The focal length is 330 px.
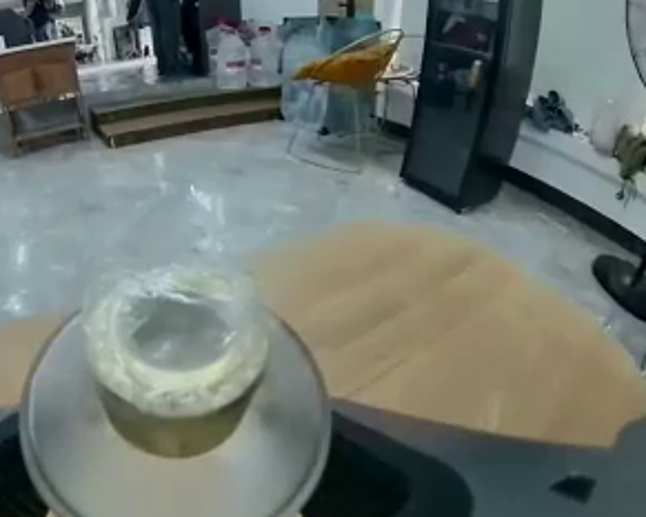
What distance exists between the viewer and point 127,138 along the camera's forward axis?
1.96 meters

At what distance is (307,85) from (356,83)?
34.39 inches

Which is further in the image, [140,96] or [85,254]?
[140,96]

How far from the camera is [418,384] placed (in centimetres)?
29.0

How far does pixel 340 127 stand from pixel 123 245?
6.560 ft

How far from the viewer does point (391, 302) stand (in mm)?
363

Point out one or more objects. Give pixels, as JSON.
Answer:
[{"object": "container", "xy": [174, 380]}]

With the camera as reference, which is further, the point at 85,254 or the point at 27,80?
the point at 27,80

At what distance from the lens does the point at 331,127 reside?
257.3cm

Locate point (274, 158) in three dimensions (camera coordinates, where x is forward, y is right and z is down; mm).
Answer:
(2028, -272, -610)

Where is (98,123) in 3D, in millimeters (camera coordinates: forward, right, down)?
(2032, -1629, -1062)

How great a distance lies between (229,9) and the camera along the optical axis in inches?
112.83

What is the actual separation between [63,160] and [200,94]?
4.467ft

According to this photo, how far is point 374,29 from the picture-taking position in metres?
2.35

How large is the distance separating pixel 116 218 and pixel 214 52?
241.5cm

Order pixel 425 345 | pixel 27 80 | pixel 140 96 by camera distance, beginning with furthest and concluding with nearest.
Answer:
pixel 140 96
pixel 27 80
pixel 425 345

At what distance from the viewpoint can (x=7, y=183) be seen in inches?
52.58

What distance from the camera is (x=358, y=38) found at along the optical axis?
2274mm
